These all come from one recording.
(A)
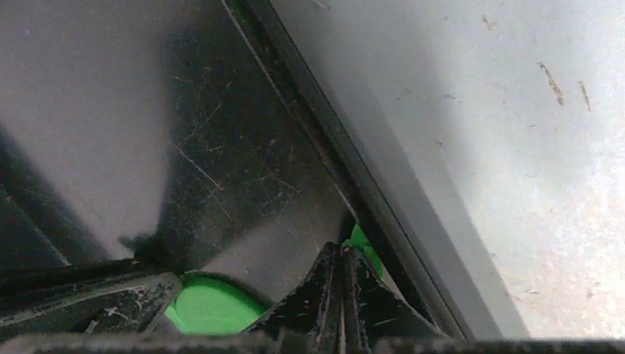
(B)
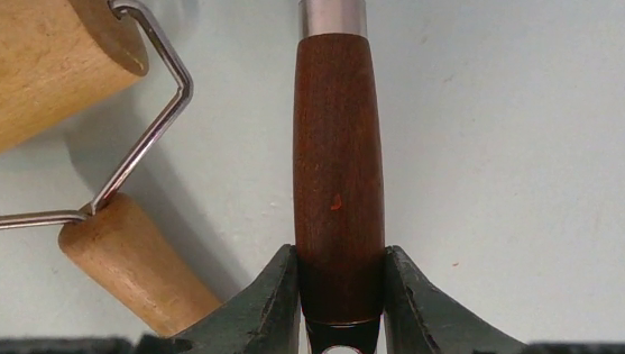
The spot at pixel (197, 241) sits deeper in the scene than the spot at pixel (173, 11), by 4.3 centimetres.
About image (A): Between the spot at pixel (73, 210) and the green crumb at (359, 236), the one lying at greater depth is the spot at pixel (73, 210).
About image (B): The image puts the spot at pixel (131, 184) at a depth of 19.0 centimetres.
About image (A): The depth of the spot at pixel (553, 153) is 10.1 centimetres.
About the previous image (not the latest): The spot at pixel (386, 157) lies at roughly 12.4 centimetres from the camera.
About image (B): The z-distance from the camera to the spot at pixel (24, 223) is 17.0 centimetres.
